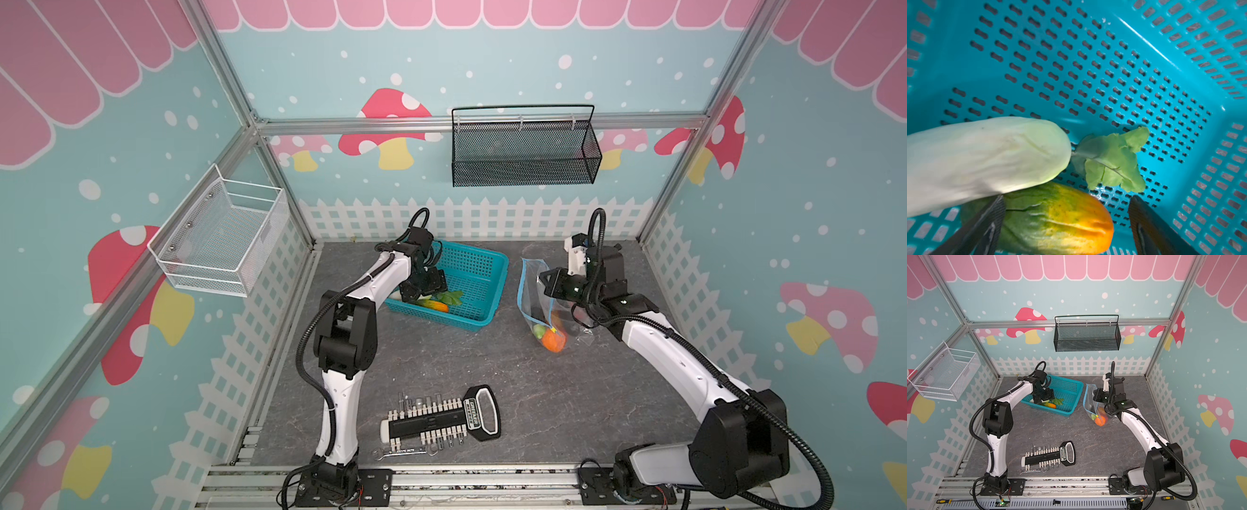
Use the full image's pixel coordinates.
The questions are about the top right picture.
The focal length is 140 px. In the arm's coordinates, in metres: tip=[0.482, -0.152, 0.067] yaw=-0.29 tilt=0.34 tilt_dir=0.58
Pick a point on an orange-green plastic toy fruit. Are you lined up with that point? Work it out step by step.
Orange-green plastic toy fruit: pixel (1057, 220)
Going straight down, the gripper lands at: (1059, 187)
Gap right in the picture ≈ -0.004 m
Gap up in the picture ≈ -0.016 m
Picture right, in the arm's axes = (cos(yaw), sin(yaw)) = (cos(-0.29), sin(-0.29)) = (0.958, -0.286)
Picture up, in the arm's axes = (-sin(yaw), cos(yaw)) = (0.286, 0.958)
Move = gap right × picture right + gap up × picture up = -0.004 × (0.958, -0.286) + (-0.016) × (0.286, 0.958) = (-0.008, -0.014) m
Target = tip + move = (0.482, -0.152) + (-0.008, -0.014) = (0.474, -0.166) m
Length of the move = √((-0.008)² + (-0.014)²) = 0.016 m
Lined up (within 0.02 m)? 0.016 < 0.02, so yes
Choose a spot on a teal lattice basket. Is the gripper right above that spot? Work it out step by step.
Teal lattice basket: pixel (1146, 43)
Going straight down, the gripper lands at: (1059, 187)
Gap right in the picture ≈ 0.096 m
Gap up in the picture ≈ 0.112 m
Picture right, in the arm's axes = (cos(yaw), sin(yaw)) = (cos(-0.29), sin(-0.29)) = (0.958, -0.286)
Picture up, in the arm's axes = (-sin(yaw), cos(yaw)) = (0.286, 0.958)
Move = gap right × picture right + gap up × picture up = 0.096 × (0.958, -0.286) + 0.112 × (0.286, 0.958) = (0.124, 0.080) m
Target = tip + move = (0.482, -0.152) + (0.124, 0.080) = (0.606, -0.072) m
Length of the move = √(0.124² + 0.080²) = 0.148 m
Lined up (within 0.02 m)? 0.148 ≥ 0.02, so no
